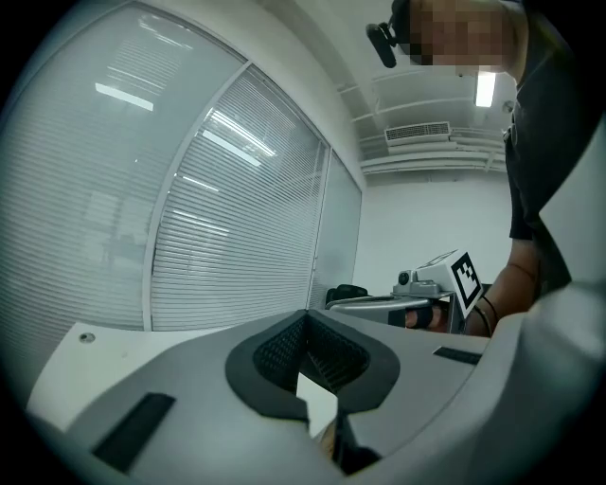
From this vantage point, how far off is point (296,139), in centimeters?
~93.5 centimeters
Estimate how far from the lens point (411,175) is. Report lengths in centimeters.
~178.2 centimeters
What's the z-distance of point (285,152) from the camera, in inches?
~34.2 inches
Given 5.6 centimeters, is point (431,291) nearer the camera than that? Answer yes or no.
No
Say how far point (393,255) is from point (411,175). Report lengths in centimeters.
~129.2 centimeters
